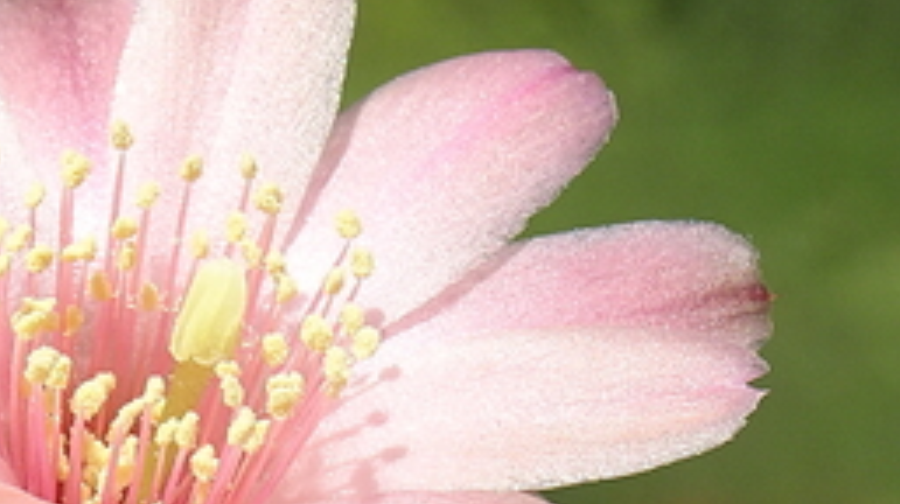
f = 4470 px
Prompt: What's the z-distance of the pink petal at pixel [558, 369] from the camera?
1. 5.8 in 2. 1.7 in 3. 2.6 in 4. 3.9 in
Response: 1

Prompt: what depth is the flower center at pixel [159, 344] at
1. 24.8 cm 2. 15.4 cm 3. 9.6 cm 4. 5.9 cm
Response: 2

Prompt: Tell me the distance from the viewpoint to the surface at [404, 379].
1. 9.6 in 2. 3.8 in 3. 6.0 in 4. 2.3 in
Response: 3

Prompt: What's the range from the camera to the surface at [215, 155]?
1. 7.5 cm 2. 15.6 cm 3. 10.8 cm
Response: 2

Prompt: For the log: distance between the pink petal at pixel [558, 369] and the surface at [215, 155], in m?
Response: 0.015 m

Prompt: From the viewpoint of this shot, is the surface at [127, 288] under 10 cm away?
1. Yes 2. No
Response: 2

